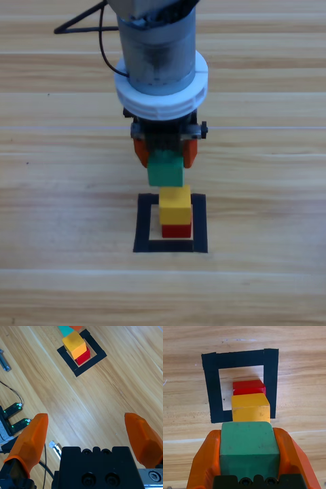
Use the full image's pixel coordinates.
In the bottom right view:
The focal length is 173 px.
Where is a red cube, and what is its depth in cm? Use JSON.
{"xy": [248, 387], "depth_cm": 21.2}
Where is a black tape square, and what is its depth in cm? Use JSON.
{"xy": [211, 385], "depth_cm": 24.7}
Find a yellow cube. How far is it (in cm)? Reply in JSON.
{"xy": [249, 408], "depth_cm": 18.2}
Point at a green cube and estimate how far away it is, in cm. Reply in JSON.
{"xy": [249, 443], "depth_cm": 11.5}
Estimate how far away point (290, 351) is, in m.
0.228
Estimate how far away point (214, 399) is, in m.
0.257
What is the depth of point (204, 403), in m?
0.260
